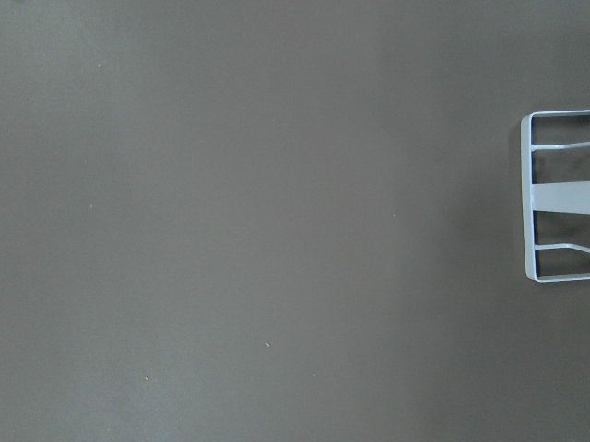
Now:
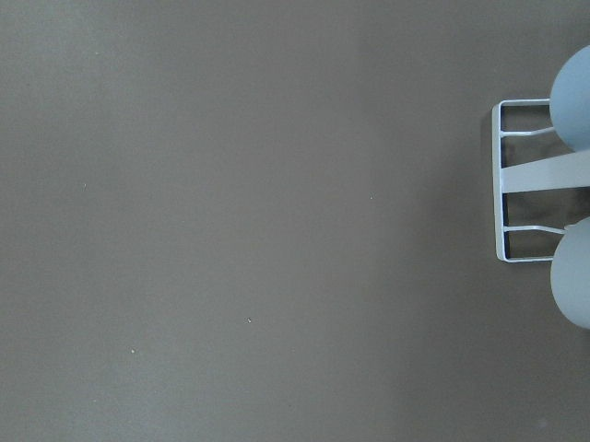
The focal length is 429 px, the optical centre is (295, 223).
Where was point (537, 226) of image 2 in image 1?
[569, 245]
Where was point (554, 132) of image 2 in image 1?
[586, 142]
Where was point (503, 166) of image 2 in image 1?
[534, 182]
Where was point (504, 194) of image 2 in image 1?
[535, 211]
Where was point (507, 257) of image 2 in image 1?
[537, 276]
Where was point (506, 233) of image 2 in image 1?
[537, 252]
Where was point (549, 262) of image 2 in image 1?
[582, 282]
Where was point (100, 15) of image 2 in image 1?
[103, 25]
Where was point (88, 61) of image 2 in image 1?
[90, 74]
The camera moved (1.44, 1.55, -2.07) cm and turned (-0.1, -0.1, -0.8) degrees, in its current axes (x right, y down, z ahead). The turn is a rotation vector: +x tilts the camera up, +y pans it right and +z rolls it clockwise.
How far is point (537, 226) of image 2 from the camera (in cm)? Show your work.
Match in image 1: (569, 245)
Lens distortion: small
Without the rotation = (569, 245) rotated by (0.1, 0.1, 0.8) degrees = (570, 248)
Parallax in x = 570 - 537 = 33 px
Pixels from centre = 570 - 295 = 275 px
Depth = (focal length × move right - pixels from centre × move ahead) / parallax = (429 × 1.44 - 275 × (-2.07)) / 33 = (617.76 - (-569.25)) / 33 = 1187.01 / 33 = 36.0 cm
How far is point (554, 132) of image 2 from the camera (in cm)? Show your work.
Match in image 1: (586, 142)
Lens distortion: small
Without the rotation = (586, 142) rotated by (0.1, 0.1, 0.8) degrees = (588, 145)
Parallax in x = 588 - 554 = 34 px
Pixels from centre = 588 - 295 = 293 px
Depth = (focal length × move right - pixels from centre × move ahead) / parallax = (429 × 1.44 - 293 × (-2.07)) / 34 = (617.76 - (-606.51)) / 34 = 1224.27 / 34 = 36.0 cm
